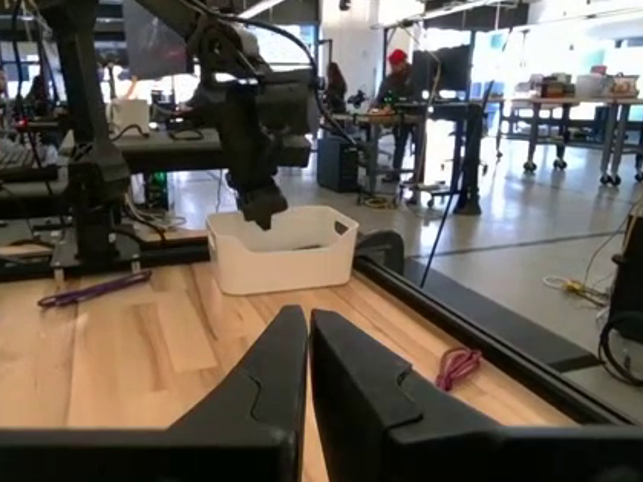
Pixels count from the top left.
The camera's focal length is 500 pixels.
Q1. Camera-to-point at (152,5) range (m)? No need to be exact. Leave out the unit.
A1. 0.57

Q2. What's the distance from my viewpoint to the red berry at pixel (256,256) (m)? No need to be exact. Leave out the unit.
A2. Can't see any red berry

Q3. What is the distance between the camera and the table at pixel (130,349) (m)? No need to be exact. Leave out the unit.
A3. 0.50

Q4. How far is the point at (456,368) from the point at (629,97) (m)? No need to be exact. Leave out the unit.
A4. 5.26

